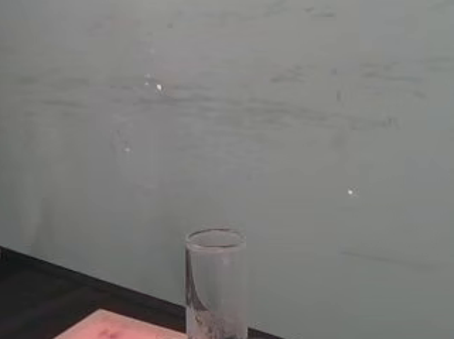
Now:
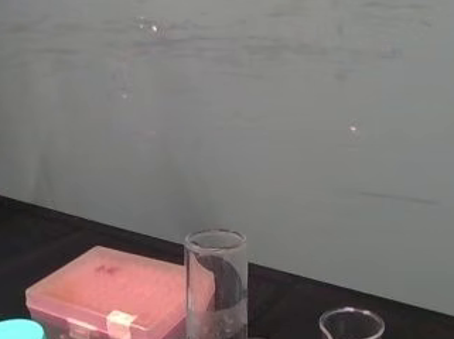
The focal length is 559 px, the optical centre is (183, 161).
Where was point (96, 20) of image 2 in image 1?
[103, 76]
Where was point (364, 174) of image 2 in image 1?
[361, 237]
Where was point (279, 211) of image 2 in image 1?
[277, 269]
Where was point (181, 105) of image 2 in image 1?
[183, 162]
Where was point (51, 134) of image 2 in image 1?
[54, 184]
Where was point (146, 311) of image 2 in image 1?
out of view
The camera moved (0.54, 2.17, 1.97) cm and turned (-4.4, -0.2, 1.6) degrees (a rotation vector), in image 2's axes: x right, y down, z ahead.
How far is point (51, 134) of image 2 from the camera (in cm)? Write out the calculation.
In image 1: (54, 184)
Lens distortion: small
With the camera's turn undone = (54, 184) rotated by (4.4, 0.2, -1.6) degrees = (56, 145)
Shift in y = 145 − 134 = 11 px
Pixels from centre = 145 − 161 = -16 px
Depth = (focal length × move down − pixels from centre × move ahead) ÷ shift = (559 × 2.17 − (-16) × 1.97) ÷ 11 = (1213.03 − (-31.52)) ÷ 11 = 1244.55 ÷ 11 = 113.1 cm
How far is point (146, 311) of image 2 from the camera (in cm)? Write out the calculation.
In image 1: out of view, so can't triangulate
Depth ≈ 36.9 cm
